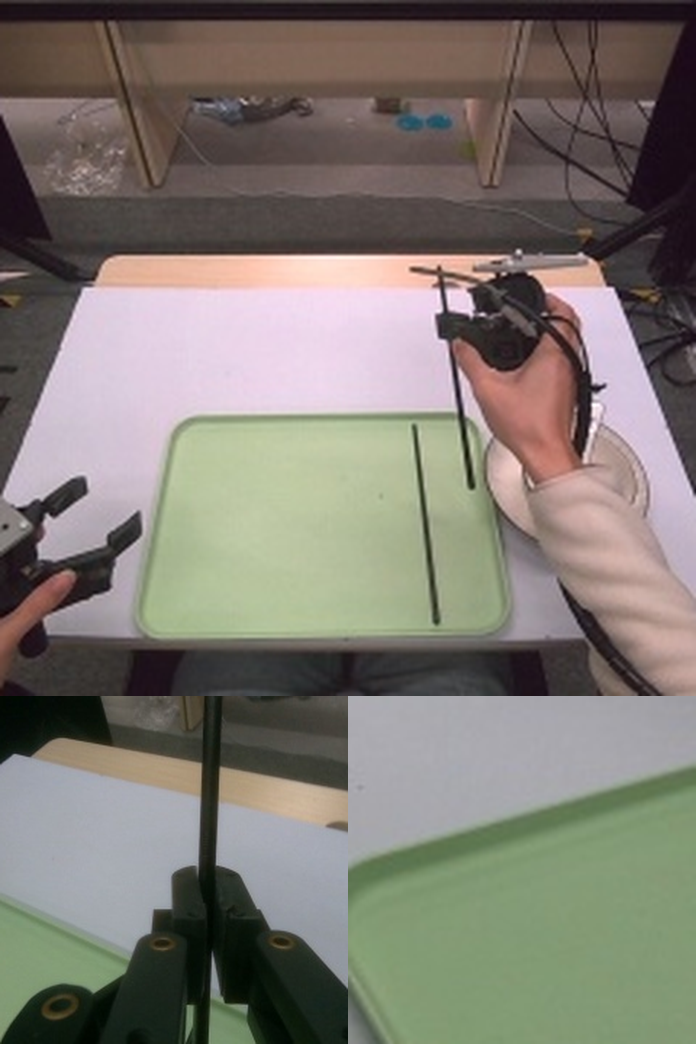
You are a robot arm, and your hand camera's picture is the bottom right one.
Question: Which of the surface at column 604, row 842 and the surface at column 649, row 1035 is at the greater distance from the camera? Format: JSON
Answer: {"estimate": "surface at column 604, row 842"}

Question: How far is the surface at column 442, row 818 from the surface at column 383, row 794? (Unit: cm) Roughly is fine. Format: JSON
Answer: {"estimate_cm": 4}

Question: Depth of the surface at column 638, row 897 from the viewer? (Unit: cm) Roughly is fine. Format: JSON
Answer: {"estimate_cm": 30}

